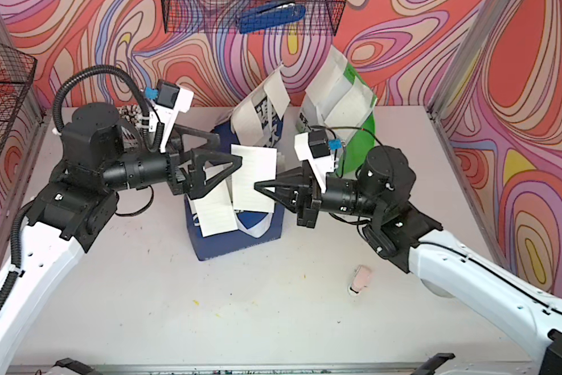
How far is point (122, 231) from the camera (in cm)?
98.3
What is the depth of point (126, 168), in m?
0.553
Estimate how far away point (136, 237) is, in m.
0.976
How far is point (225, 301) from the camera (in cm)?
87.7
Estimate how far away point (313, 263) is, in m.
0.932
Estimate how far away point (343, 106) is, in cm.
95.7
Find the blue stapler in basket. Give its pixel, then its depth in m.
(283, 8), 0.902 m
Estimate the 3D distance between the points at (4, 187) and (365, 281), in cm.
91.0
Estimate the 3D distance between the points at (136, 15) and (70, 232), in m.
0.705
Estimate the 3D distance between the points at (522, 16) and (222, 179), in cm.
83.6
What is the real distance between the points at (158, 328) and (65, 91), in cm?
58.3
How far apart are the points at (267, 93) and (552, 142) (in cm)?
57.7
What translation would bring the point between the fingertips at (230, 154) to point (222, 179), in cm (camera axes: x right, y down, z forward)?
-1.3, 3.2, -5.3
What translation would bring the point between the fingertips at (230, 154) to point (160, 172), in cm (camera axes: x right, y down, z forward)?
-9.6, 2.4, -4.8
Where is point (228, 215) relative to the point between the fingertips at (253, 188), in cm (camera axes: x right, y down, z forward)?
-3.8, 6.2, 12.2
